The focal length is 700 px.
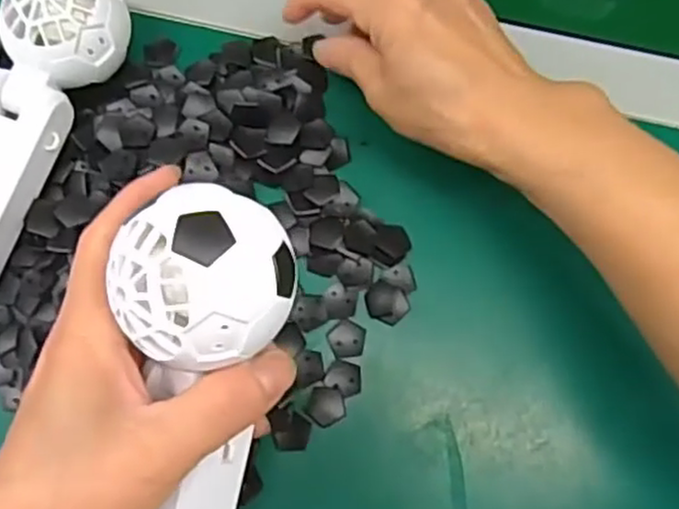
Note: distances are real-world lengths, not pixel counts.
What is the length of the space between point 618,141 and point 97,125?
24.9 cm

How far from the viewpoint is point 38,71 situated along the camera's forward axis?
0.341 metres

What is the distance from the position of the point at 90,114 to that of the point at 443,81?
19.2 cm

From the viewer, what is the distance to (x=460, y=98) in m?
0.293

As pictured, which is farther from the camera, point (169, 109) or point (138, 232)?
point (169, 109)

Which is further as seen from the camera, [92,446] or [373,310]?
[373,310]

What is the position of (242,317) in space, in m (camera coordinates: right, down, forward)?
(-0.031, 0.020, 0.222)

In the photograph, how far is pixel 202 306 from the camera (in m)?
0.215

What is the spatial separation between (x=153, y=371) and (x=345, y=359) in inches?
4.61

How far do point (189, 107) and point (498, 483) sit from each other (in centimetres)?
24.4

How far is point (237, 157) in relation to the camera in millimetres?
366

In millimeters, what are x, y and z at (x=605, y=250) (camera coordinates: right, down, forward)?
(106, -2, 286)

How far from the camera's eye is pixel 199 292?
214mm

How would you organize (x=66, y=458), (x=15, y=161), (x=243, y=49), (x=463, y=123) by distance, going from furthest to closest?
(x=243, y=49) → (x=15, y=161) → (x=463, y=123) → (x=66, y=458)

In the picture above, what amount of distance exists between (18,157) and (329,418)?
7.74 inches

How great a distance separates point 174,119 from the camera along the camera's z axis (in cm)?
36.2

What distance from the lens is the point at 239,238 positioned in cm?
22.2

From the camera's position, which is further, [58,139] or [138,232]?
[58,139]

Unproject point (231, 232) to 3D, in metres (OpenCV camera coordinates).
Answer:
(-0.034, -0.007, 0.221)

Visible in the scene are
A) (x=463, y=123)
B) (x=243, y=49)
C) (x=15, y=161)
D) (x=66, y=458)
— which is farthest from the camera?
(x=243, y=49)

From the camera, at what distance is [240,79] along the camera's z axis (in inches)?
14.74

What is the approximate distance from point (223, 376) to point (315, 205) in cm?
14.5

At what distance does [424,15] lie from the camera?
299mm
